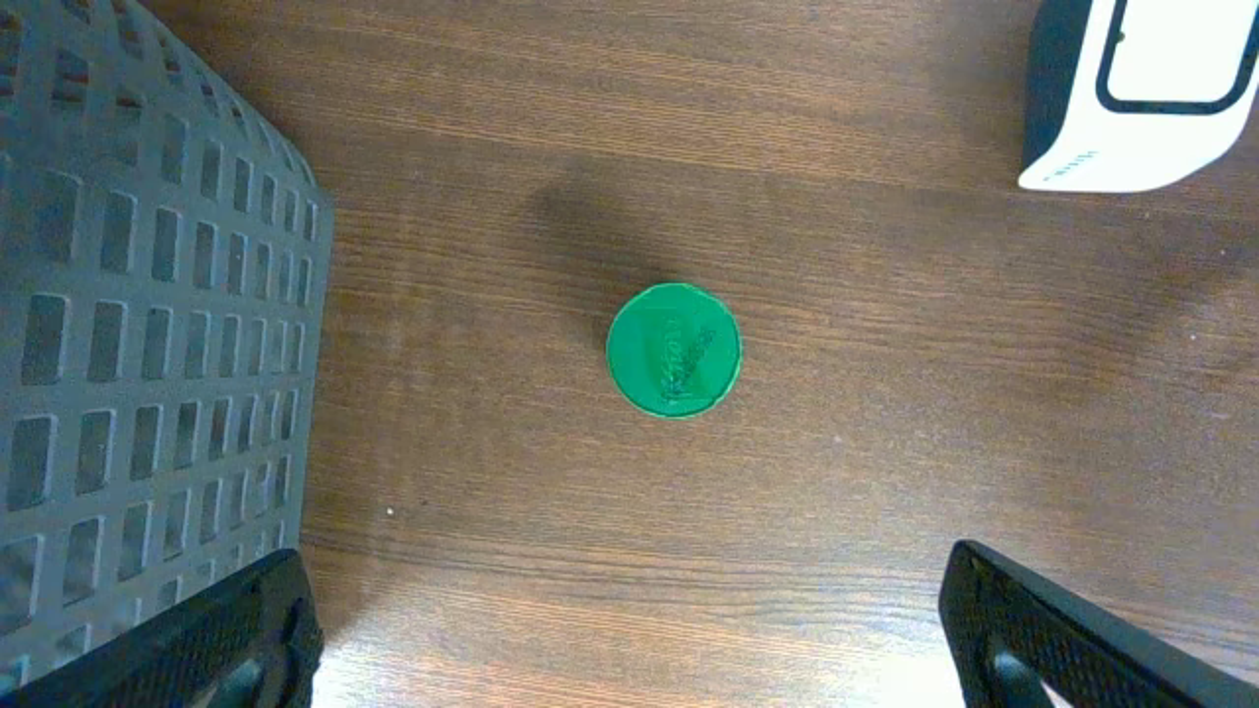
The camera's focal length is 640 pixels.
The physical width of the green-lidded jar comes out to 6.5 centimeters.
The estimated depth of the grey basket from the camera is 24.0 centimeters.
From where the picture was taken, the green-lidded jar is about 31.1 centimeters away.
